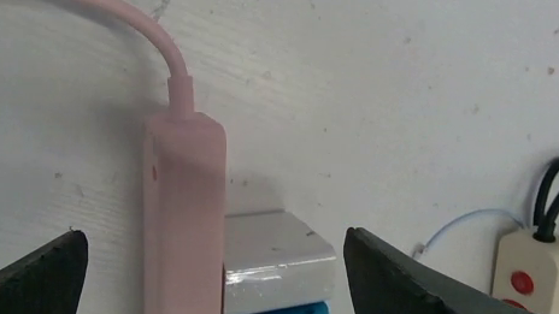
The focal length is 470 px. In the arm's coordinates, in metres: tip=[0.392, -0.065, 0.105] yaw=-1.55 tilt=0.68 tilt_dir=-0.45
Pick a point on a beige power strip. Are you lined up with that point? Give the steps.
Beige power strip: at (539, 274)
Where the gripper would land if lowered vertically: (185, 196)
Offset right in the image ≈ 0.245 m
Offset up in the image ≈ -0.091 m
Image right, in the arm's axes = (cos(yaw), sin(yaw)) = (cos(-1.55), sin(-1.55)) = (0.021, -1.000)
Image up, in the arm's axes = (-sin(yaw), cos(yaw)) = (1.000, 0.021)
Move = offset right · image right + offset up · image up = 0.245 · (0.021, -1.000) + (-0.091) · (1.000, 0.021) = (-0.086, -0.247) m
Goal = tip + move = (0.392, -0.065) + (-0.086, -0.247) = (0.306, -0.312) m
Distance to move = √((-0.086)² + (-0.247)²) = 0.262 m
Lined up (within 0.02 m)? 0.262 ≥ 0.02, so no
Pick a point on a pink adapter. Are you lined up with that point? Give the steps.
Pink adapter: at (184, 144)
Where the gripper would land if lowered vertically: (185, 196)
Offset right in the image ≈ 0.000 m
Offset up in the image ≈ 0.020 m
Image right, in the arm's axes = (cos(yaw), sin(yaw)) = (cos(-1.55), sin(-1.55)) = (0.021, -1.000)
Image up, in the arm's axes = (-sin(yaw), cos(yaw)) = (1.000, 0.021)
Move = offset right · image right + offset up · image up = 0.000 · (0.021, -1.000) + 0.020 · (1.000, 0.021) = (0.020, 0.000) m
Goal = tip + move = (0.392, -0.065) + (0.020, 0.000) = (0.412, -0.065) m
Distance to move = √(0.020² + 0.000²) = 0.02000 m
Lined up (within 0.02 m)? 0.02000 ≥ 0.02, so no
